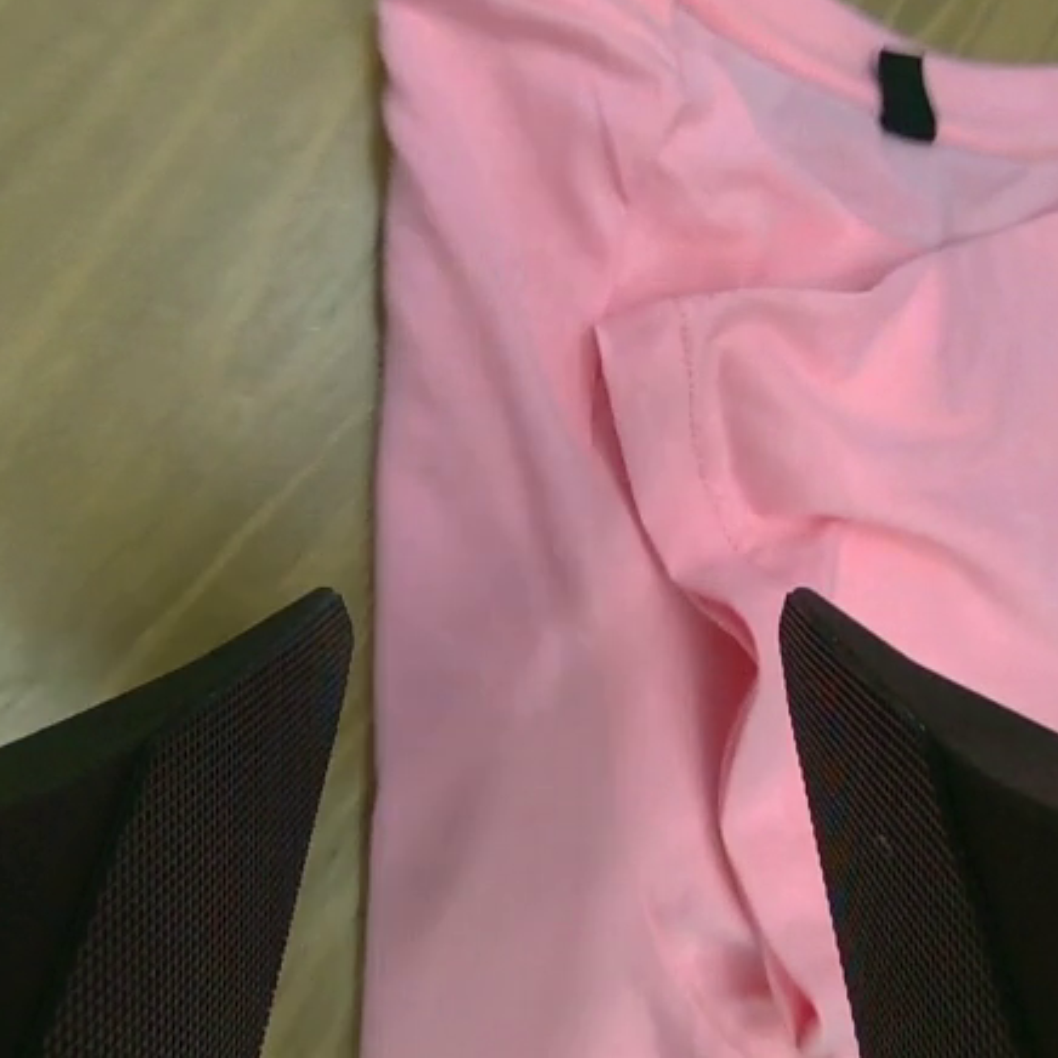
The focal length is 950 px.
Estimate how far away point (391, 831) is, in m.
0.180
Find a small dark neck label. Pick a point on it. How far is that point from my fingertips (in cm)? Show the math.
Where the fingertips would meet: at (561, 592), depth ≈ 14.9 cm
Small dark neck label: at (908, 117), depth ≈ 22.8 cm
Forward = object depth - fingertip depth = 22.8 - 14.9 = 7.9 cm
Right of the fingertips ≈ 8.1 cm
Down from the fingertips ≈ -10.6 cm
Straight-line distance = √(forward² + right² + down²) = √(7.9² + 8.1² + (-10.6)²) = 15.5 cm
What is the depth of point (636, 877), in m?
0.201
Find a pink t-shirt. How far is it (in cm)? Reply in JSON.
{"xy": [734, 348], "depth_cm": 19.9}
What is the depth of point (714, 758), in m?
0.207
